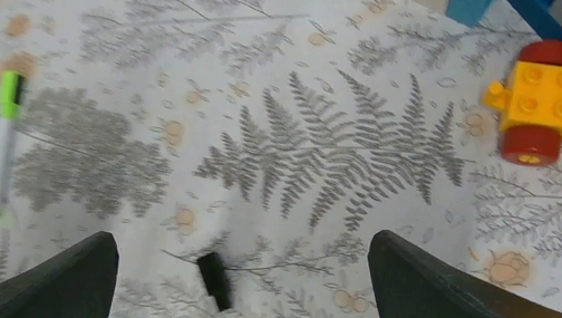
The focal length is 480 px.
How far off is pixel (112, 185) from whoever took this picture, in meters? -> I'd estimate 0.311 meters.
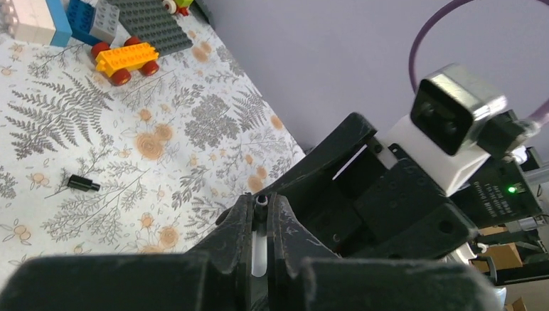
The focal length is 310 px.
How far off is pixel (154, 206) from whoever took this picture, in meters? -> I'd estimate 0.427 meters.
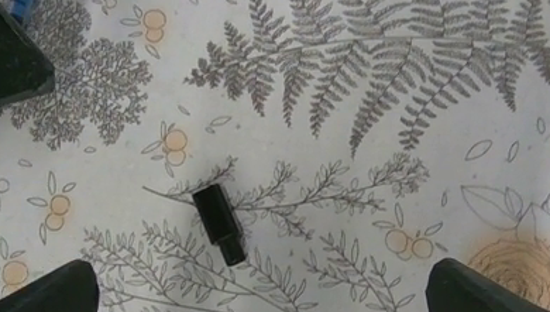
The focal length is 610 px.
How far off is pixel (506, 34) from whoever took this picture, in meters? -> I'd estimate 0.259 meters.
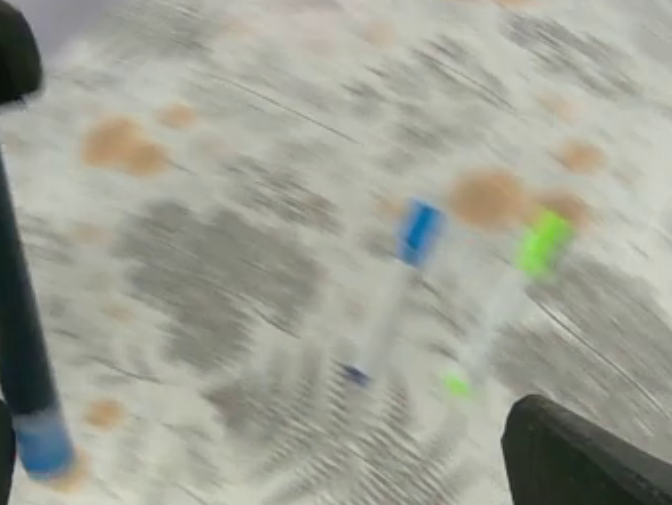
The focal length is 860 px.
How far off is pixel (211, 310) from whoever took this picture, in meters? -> I'd estimate 0.505 meters.
